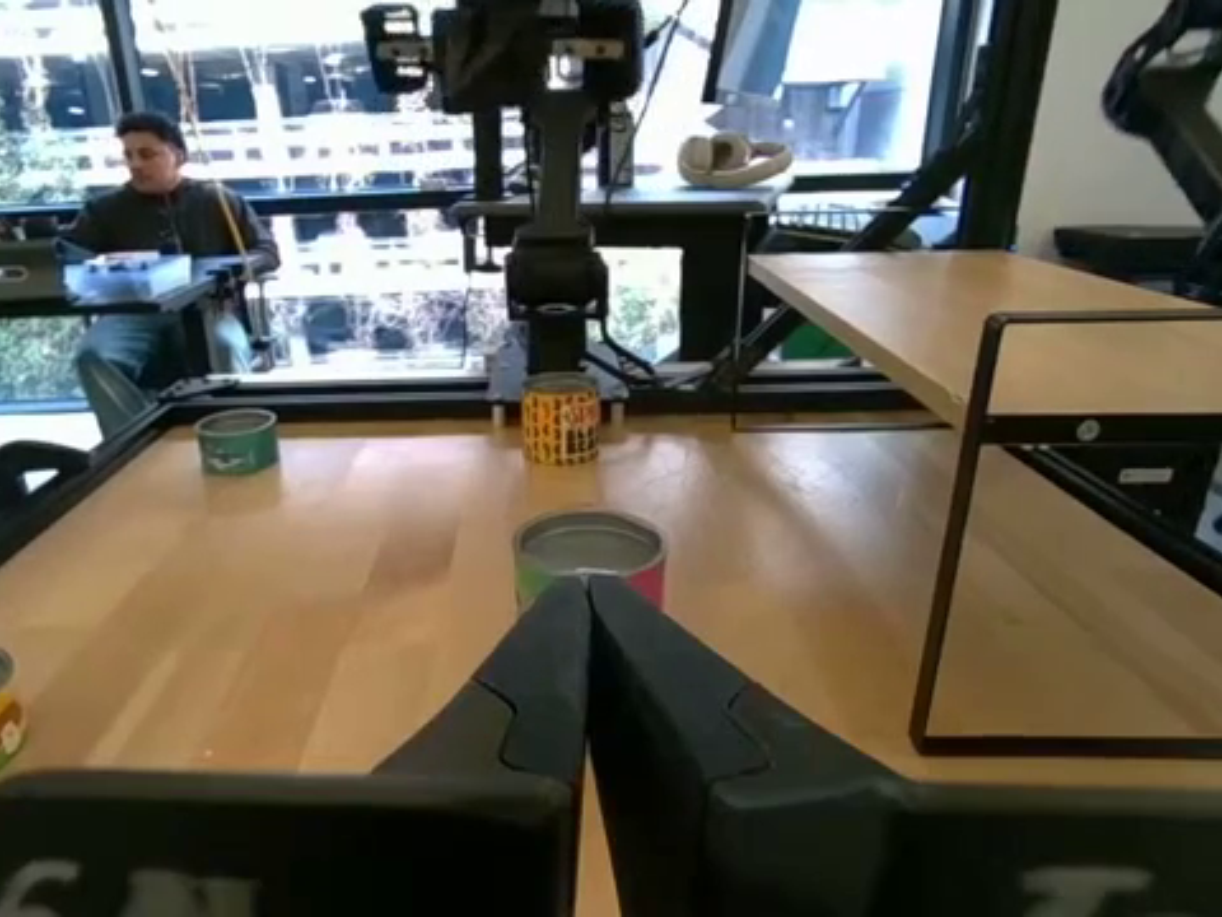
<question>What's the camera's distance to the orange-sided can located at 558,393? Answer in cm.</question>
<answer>63.8 centimetres, roughly.</answer>
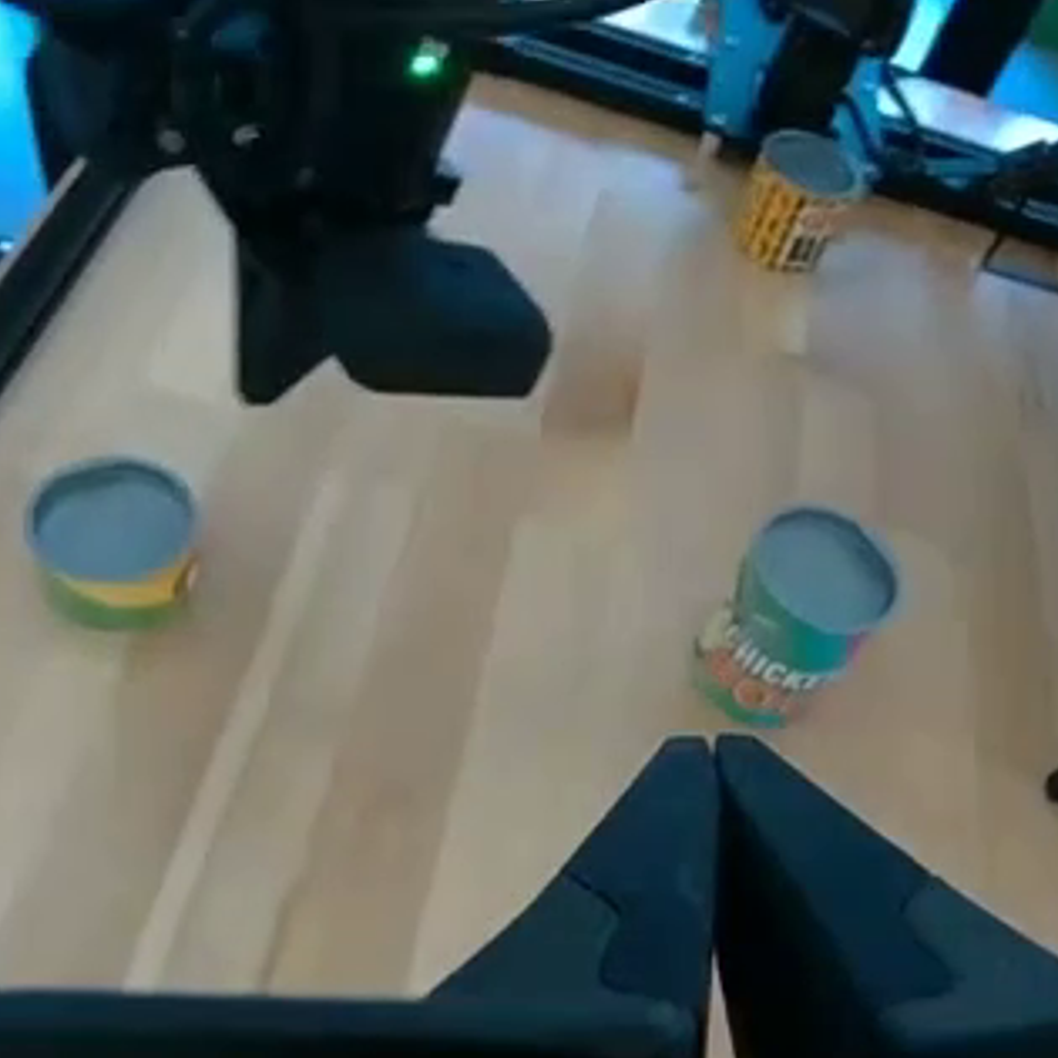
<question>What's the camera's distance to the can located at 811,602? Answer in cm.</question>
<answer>43.7 centimetres, roughly.</answer>
